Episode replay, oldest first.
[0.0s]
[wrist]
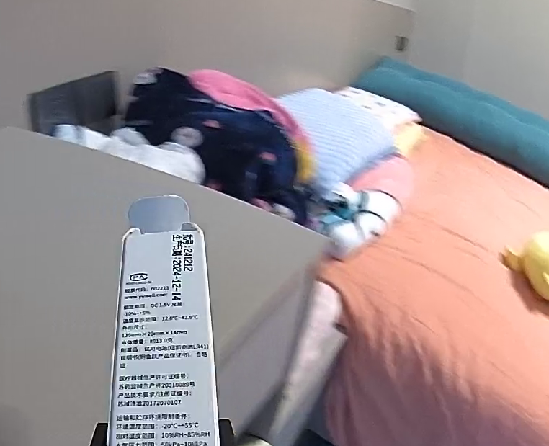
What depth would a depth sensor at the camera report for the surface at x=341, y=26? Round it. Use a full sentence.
The surface at x=341, y=26 has a depth from the camera of 155cm.
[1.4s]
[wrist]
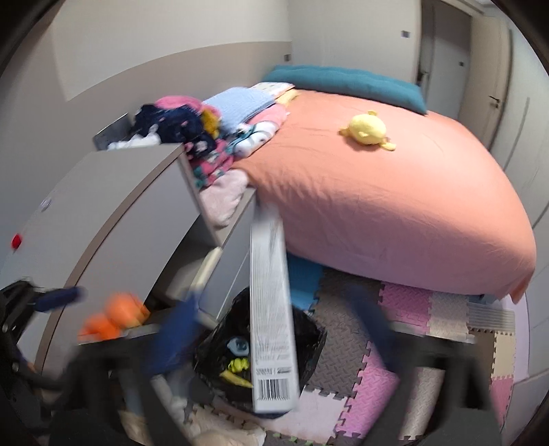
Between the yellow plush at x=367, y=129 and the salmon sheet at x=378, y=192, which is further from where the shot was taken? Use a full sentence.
In terms of distance to the camera, between the salmon sheet at x=378, y=192 and the yellow plush at x=367, y=129 the larger belongs to the yellow plush.
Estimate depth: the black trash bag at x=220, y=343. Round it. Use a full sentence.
Measured from the camera, the black trash bag at x=220, y=343 is 65cm away.
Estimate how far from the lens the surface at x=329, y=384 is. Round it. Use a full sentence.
The camera sees the surface at x=329, y=384 at a depth of 64cm.
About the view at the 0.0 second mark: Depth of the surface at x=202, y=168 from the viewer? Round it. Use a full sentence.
The distance between the camera and the surface at x=202, y=168 comes out to 61cm.
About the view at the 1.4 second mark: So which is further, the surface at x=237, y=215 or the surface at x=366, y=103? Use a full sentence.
Of the surface at x=237, y=215 and the surface at x=366, y=103, the one farther from the camera is the surface at x=366, y=103.
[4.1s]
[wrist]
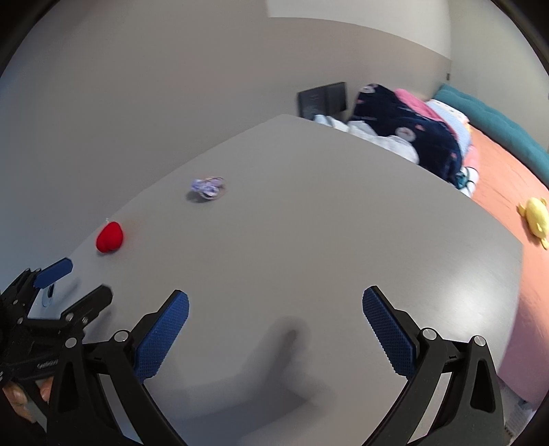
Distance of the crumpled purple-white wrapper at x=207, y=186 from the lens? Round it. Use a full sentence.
In camera coordinates, the crumpled purple-white wrapper at x=207, y=186 has a depth of 25cm.
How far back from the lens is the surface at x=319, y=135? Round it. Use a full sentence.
The depth of the surface at x=319, y=135 is 31cm.
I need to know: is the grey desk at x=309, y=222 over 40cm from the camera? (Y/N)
N
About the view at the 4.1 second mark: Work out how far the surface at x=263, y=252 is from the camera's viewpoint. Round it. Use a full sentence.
The picture puts the surface at x=263, y=252 at a depth of 19cm.
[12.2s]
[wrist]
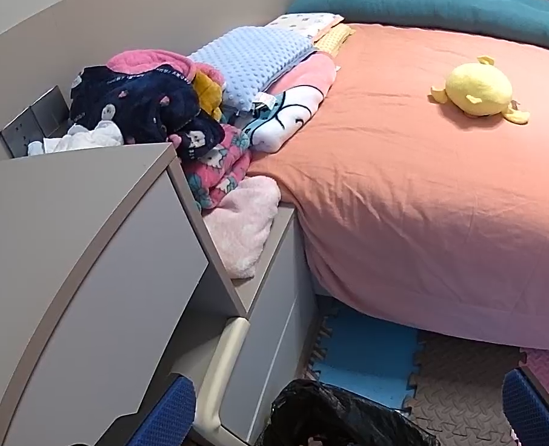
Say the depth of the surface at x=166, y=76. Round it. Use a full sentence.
The z-distance from the camera to the surface at x=166, y=76 is 62cm.
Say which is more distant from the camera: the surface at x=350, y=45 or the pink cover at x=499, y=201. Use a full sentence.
Out of the surface at x=350, y=45 and the pink cover at x=499, y=201, the one further from the camera is the surface at x=350, y=45.
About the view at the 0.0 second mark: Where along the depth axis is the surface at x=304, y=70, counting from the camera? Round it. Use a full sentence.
The distance between the lens and the surface at x=304, y=70 is 140cm.
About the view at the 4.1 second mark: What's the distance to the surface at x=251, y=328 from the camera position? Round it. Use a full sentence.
Seen from the camera, the surface at x=251, y=328 lies at a depth of 15cm.
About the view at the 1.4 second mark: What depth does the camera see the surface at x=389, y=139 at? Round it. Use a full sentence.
The depth of the surface at x=389, y=139 is 87cm.
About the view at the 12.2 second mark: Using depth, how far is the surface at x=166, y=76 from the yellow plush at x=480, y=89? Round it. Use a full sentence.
Between the surface at x=166, y=76 and the yellow plush at x=480, y=89, the distance is 72cm.
